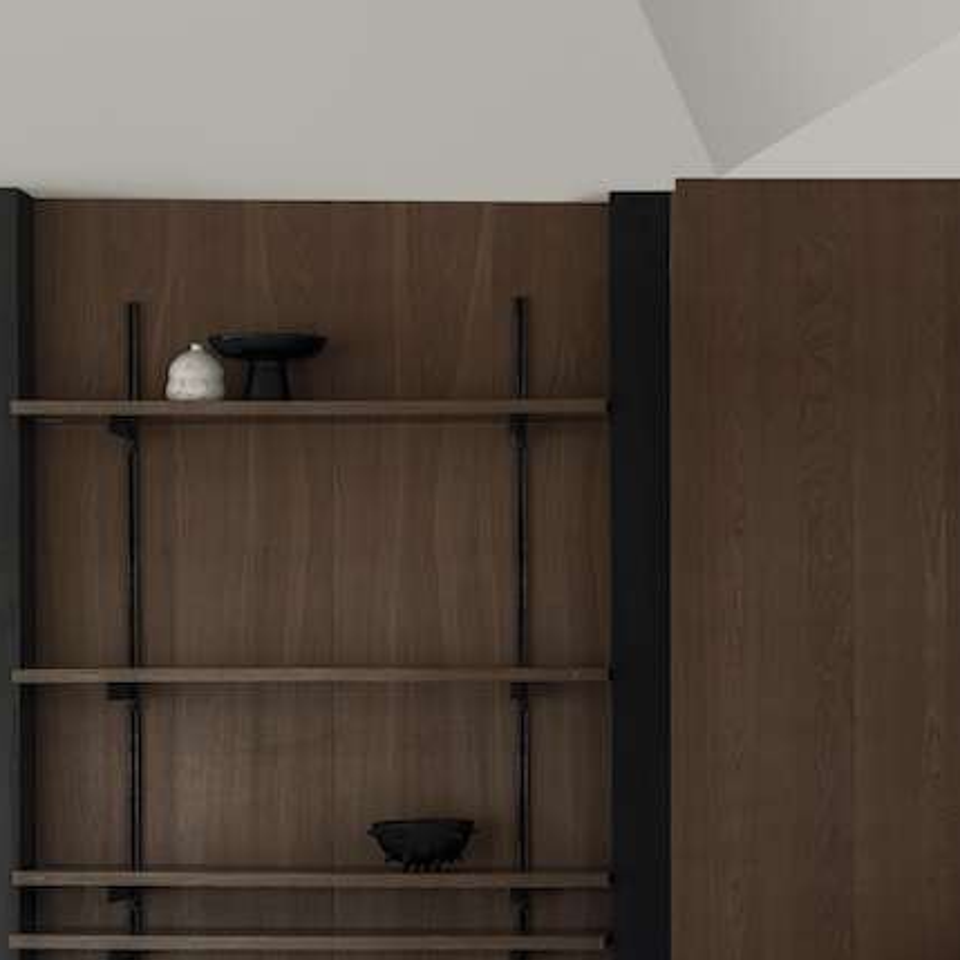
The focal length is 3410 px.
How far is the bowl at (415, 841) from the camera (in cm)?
854.5
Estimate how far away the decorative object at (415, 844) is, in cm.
854.5
